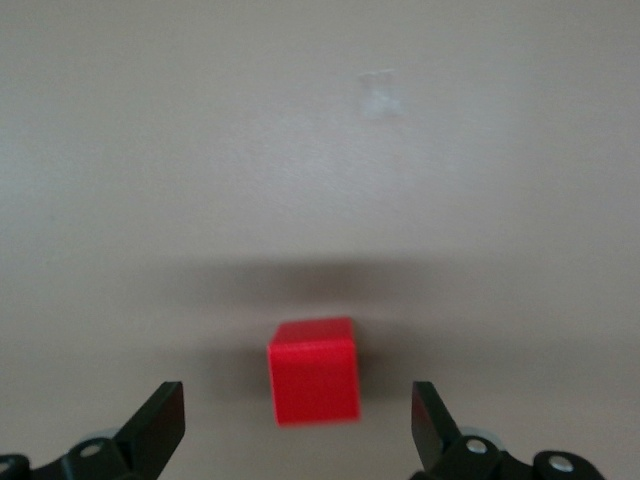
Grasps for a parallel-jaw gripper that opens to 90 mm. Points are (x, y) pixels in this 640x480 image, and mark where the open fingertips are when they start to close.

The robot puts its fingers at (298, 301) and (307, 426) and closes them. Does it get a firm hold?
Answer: Yes

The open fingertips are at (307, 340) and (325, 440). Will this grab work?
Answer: No

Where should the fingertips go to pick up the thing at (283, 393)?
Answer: [[261, 368], [373, 357]]

